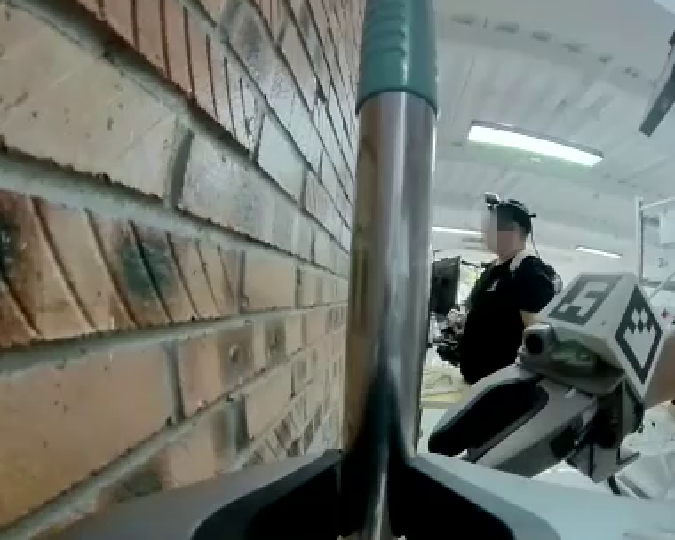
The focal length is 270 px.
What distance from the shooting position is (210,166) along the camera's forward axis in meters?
0.164

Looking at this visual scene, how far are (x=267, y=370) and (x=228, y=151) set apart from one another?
0.192 m

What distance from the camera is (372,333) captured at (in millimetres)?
80

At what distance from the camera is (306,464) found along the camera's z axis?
0.246 feet

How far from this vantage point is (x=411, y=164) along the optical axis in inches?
3.31

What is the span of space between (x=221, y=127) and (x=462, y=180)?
4010 millimetres

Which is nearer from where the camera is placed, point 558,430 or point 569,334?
point 558,430

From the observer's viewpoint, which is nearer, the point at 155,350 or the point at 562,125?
the point at 155,350

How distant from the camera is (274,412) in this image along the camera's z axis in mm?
261

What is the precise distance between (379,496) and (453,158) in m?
3.577

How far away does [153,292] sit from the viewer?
123 millimetres

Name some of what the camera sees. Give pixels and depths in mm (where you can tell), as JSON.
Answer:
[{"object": "mop", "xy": [388, 288], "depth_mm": 80}, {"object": "teal grip", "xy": [398, 22]}]

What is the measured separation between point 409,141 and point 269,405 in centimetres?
26.2

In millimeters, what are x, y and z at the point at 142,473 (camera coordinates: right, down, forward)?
(-103, 96, 96)

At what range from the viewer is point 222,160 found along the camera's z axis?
177 millimetres

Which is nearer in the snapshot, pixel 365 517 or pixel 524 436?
pixel 365 517

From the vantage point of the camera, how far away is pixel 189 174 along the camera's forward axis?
146 mm

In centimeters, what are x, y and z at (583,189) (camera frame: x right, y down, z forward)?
(320.2, -125.6, 276.5)
